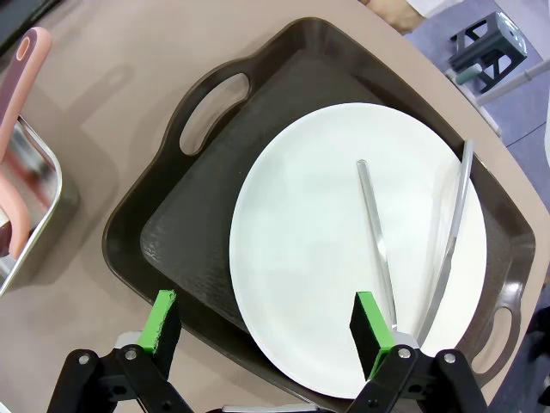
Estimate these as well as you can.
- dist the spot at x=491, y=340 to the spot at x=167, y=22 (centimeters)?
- Close to 51.2 cm.
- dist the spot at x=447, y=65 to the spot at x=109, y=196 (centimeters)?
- Close to 178.4 cm.
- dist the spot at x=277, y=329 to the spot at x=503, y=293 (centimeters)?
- Close to 29.3 cm.
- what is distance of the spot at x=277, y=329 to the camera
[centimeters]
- The spot at x=277, y=329 sits about 23.1 cm away.
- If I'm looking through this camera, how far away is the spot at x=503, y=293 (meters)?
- 0.306 m or so.
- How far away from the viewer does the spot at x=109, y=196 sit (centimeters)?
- The depth is 23.1 cm.
